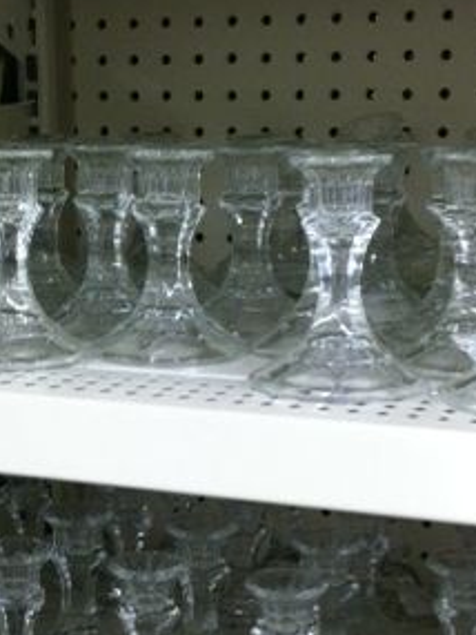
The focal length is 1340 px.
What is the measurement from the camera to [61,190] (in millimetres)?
1015

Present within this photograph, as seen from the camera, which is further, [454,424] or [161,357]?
[161,357]

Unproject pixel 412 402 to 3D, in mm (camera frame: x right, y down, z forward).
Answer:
(108, 52, 833)

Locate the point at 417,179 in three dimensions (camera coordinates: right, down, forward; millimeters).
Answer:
(157, -120, 1192)

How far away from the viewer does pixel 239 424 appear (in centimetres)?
80

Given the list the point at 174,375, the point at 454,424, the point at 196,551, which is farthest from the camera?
the point at 196,551

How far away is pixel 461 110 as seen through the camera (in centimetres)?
123

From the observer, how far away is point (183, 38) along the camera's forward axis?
1.33m

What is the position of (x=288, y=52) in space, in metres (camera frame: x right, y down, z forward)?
(0.05, -0.25, 1.29)

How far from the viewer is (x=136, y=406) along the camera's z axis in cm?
82

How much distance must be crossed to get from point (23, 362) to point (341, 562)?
334mm

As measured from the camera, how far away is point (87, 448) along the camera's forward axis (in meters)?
0.83

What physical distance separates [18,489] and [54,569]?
0.09 metres

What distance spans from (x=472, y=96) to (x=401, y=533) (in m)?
0.41

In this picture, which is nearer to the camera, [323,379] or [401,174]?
[323,379]

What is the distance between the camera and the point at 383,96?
49.5 inches

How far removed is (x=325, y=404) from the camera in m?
0.83

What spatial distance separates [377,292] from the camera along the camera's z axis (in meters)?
1.07

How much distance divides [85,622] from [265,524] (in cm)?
19

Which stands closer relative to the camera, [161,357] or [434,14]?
[161,357]

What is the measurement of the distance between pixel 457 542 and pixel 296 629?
31 cm

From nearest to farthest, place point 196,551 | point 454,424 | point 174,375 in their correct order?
point 454,424 → point 174,375 → point 196,551

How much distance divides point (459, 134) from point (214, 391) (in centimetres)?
46
